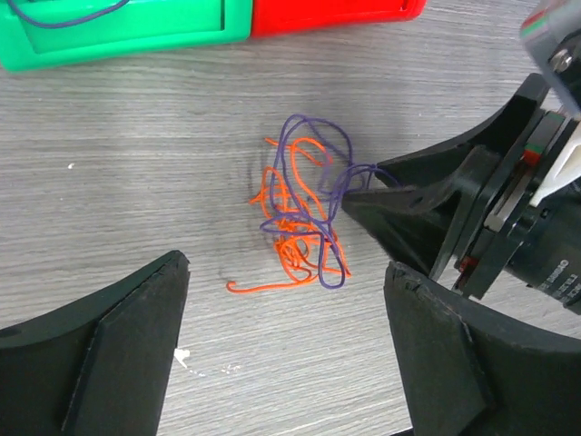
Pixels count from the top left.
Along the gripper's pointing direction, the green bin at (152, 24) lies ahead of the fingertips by 4.5 inches.
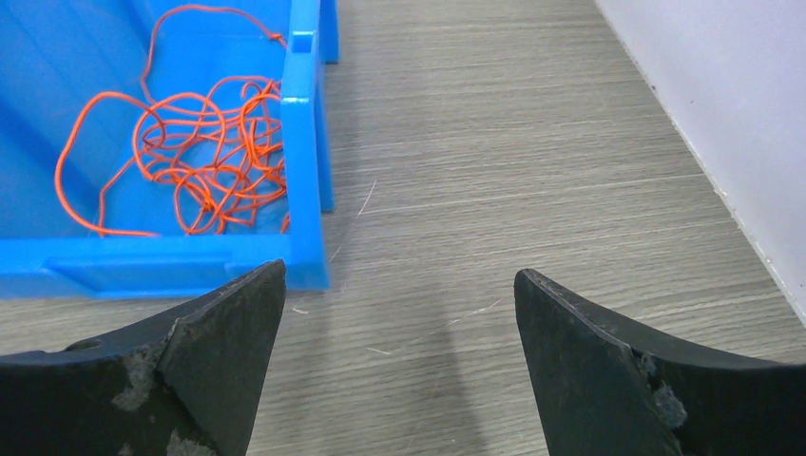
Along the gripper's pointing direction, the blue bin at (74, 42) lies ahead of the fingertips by 5.4 inches.
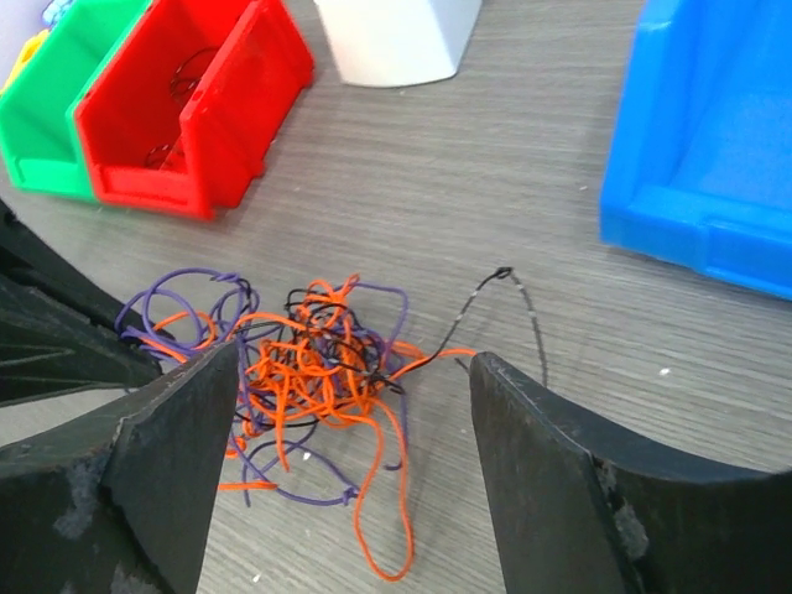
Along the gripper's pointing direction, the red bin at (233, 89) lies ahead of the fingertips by 9.7 inches.
